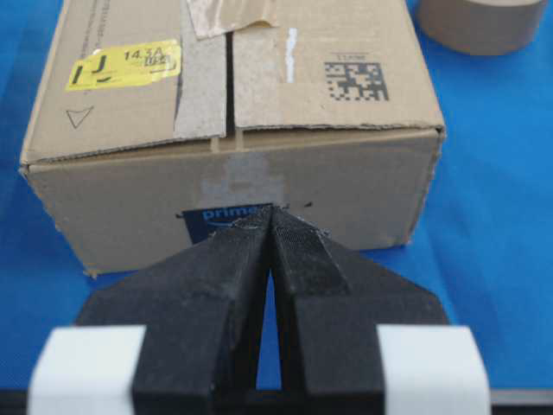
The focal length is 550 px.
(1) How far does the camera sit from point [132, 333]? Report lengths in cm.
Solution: 6.7
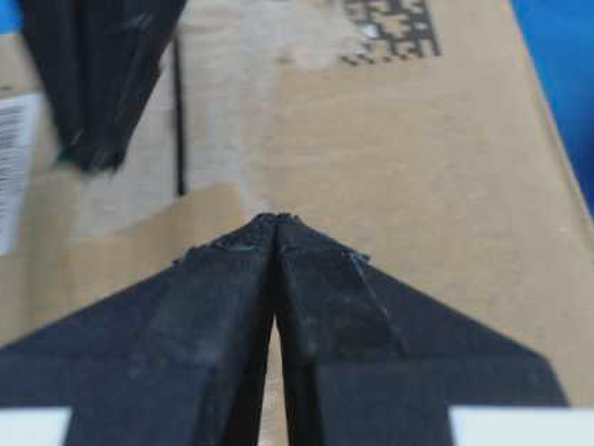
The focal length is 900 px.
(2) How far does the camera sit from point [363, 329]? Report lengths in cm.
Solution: 8.7
